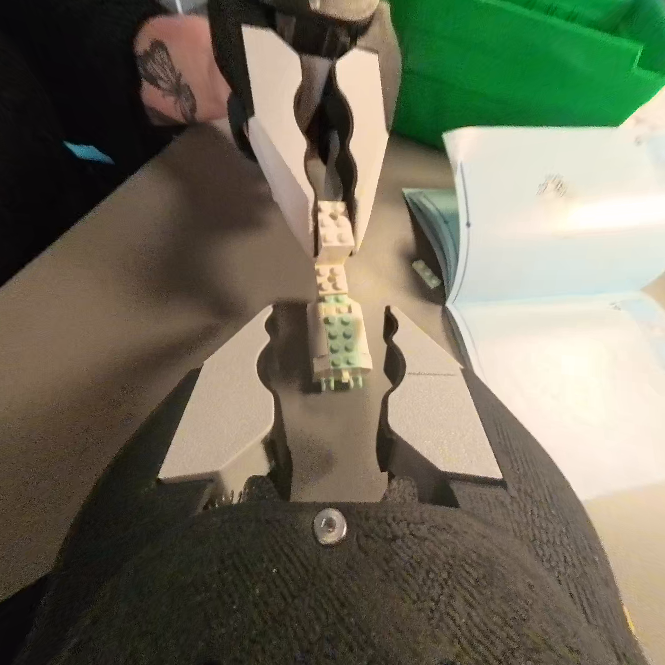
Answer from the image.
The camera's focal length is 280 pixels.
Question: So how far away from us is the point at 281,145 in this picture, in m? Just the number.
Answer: 0.125

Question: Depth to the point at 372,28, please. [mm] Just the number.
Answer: 143

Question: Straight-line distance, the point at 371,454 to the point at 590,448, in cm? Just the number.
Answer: 13.0

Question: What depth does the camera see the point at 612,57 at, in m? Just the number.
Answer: 0.189

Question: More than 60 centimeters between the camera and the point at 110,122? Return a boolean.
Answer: False

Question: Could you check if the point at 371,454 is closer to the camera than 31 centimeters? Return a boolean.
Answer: True

